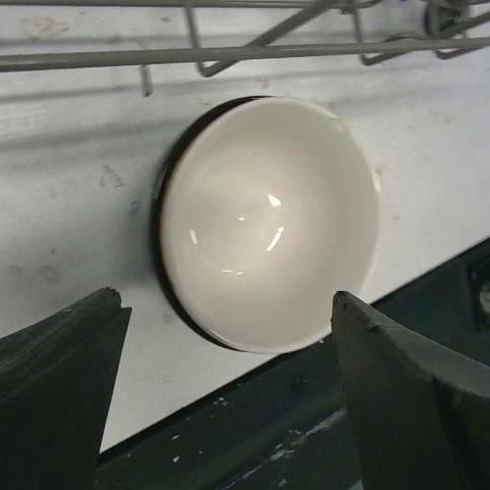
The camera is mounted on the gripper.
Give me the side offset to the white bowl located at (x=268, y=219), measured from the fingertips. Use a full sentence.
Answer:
The lateral offset of the white bowl located at (x=268, y=219) from the gripper fingertips is 0.021 m right.
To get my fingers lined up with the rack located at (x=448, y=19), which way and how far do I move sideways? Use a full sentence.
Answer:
Lining my fingers up with the rack located at (x=448, y=19) takes a sideways move of 0.169 m right.
